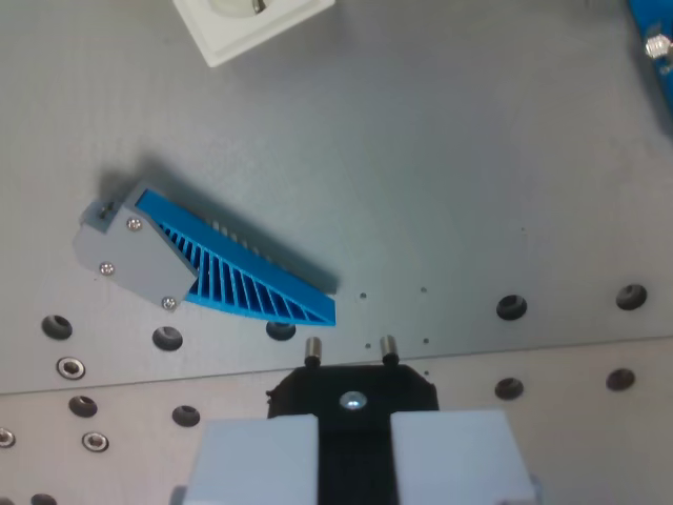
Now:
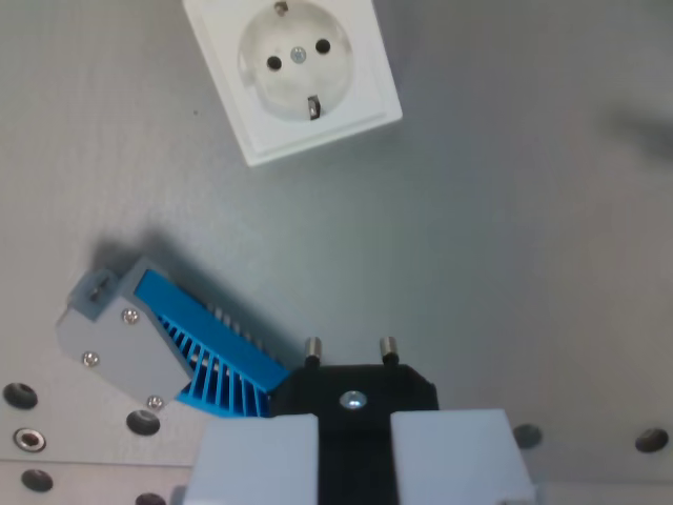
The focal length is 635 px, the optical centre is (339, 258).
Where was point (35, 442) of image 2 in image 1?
[76, 370]
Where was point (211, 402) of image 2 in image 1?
[218, 299]
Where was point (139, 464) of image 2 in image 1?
[169, 379]
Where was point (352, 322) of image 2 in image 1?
[336, 218]
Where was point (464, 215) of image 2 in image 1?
[418, 101]
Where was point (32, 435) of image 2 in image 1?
[72, 363]
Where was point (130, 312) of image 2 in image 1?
[134, 221]
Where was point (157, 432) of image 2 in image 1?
[181, 346]
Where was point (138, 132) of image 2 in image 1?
[119, 65]
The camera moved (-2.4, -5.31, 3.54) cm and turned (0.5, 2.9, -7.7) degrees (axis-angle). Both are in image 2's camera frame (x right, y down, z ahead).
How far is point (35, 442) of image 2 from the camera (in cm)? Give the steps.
Same point in image 1: (76, 370)
Lens distortion: small
With the camera's turn undone = (76, 370) rotated by (-0.5, -2.9, 7.7) degrees = (24, 339)
Shift in y = 339 − 442 = -103 px
Pixels from centre = 339 − 258 = 81 px
Depth = (focal length × move down − pixels from centre × move ahead) / shift = (635 × (-5.31) − 81 × 3.54) / (-103) = (-3371.85 − 286.74) / (-103) = -3658.59 / (-103) = 35.5 cm
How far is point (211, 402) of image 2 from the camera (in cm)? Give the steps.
Same point in image 1: (218, 299)
Lens distortion: small
With the camera's turn undone = (218, 299) rotated by (-0.5, -2.9, 7.7) degrees = (180, 286)
Shift in y = 286 − 402 = -116 px
Pixels from centre = 286 − 258 = 28 px
Depth = (focal length × move down − pixels from centre × move ahead) / shift = (635 × (-5.31) − 28 × 3.54) / (-116) = (-3371.85 − 99.12) / (-116) = -3470.97 / (-116) = 29.9 cm
